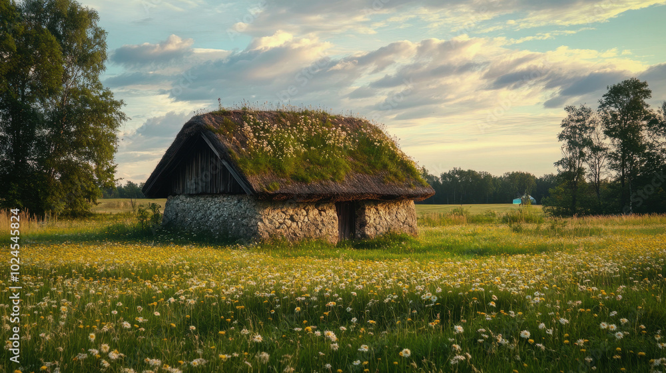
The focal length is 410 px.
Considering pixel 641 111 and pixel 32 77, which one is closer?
pixel 32 77

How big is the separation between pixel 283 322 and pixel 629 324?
3654mm

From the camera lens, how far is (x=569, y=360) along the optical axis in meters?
3.48

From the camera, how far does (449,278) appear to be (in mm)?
6504

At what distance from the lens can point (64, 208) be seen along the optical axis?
90.1 ft

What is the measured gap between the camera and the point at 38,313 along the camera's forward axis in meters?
4.96

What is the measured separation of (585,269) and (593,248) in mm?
5912

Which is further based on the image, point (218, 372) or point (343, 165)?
point (343, 165)

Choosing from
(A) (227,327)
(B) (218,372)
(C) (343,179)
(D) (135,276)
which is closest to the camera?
(B) (218,372)

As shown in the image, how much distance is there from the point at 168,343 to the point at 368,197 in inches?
514

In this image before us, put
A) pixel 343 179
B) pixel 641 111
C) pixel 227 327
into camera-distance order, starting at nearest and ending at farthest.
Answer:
1. pixel 227 327
2. pixel 343 179
3. pixel 641 111

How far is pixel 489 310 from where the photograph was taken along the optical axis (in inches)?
198

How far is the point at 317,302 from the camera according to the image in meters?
5.34

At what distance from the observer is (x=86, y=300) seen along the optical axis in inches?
207

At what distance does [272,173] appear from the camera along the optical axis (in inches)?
587

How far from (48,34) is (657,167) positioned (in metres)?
48.5

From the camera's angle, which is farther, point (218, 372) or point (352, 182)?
point (352, 182)

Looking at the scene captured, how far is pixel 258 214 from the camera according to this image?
47.1 feet

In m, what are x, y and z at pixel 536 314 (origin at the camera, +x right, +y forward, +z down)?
(2.21, 4.41, 1.38)

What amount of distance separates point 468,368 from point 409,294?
2086mm

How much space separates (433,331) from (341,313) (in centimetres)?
128

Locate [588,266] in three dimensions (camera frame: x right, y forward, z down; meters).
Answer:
(4.94, 7.88, 1.55)

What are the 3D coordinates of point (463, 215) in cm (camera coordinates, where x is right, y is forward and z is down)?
(1038, 3247, 231)
